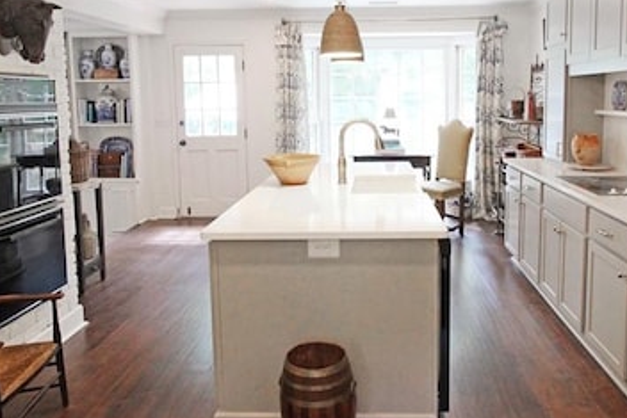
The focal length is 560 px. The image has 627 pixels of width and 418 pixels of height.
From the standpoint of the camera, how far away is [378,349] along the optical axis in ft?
7.92

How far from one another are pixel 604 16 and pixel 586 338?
1.97 meters

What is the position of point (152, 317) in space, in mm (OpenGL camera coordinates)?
(-1062, -708, -3875)

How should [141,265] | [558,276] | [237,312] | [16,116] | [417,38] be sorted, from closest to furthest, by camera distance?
[237,312] → [16,116] → [558,276] → [141,265] → [417,38]

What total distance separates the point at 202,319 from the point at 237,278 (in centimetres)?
151

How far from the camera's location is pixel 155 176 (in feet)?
21.8

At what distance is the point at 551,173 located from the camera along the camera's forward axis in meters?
3.76

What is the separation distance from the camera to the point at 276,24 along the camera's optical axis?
607cm

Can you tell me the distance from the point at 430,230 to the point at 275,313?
0.75 metres

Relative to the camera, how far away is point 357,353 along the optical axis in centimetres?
242

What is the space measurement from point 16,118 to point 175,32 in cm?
366

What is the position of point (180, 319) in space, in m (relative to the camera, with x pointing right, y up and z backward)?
(-0.86, -0.71, -3.82)

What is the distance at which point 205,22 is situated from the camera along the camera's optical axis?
622cm

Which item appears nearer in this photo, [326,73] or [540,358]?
[540,358]

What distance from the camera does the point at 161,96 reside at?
643 centimetres

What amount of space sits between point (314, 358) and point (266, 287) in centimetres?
35

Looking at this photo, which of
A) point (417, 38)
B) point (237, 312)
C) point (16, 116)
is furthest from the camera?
point (417, 38)

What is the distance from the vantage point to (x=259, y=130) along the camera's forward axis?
21.0ft

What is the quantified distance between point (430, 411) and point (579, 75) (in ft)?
9.39

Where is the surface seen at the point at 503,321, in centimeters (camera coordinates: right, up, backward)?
(120, -70, -357)

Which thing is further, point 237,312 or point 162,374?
point 162,374

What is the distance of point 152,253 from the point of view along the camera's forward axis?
5380 mm

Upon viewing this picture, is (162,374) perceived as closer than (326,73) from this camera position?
Yes
